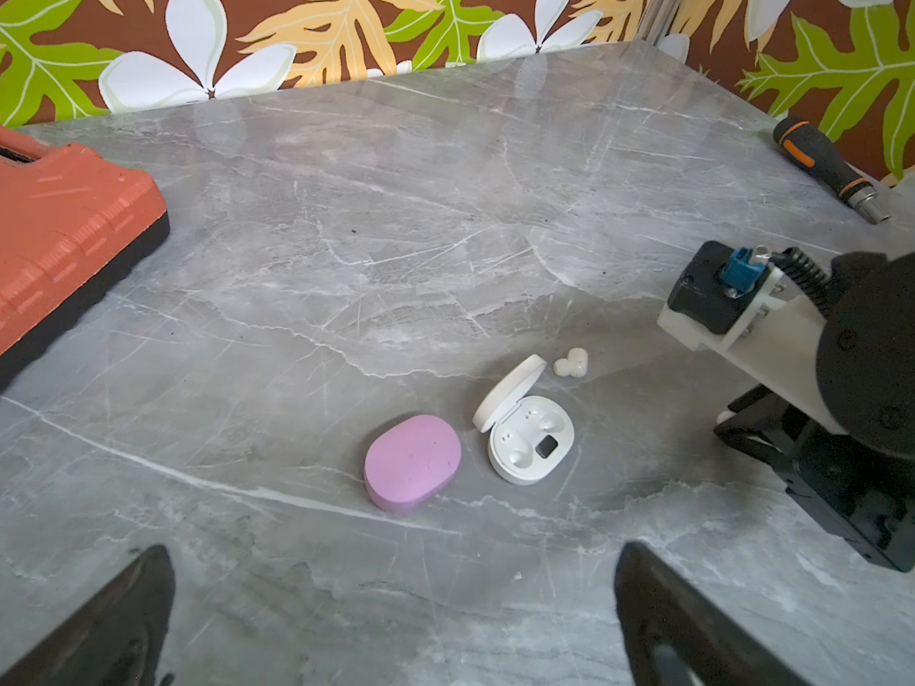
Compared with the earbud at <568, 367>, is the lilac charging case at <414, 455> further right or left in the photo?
left
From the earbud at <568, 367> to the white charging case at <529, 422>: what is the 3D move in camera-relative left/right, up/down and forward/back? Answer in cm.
left 4.0 centimetres, down 2.9 centimetres and back 3.7 centimetres
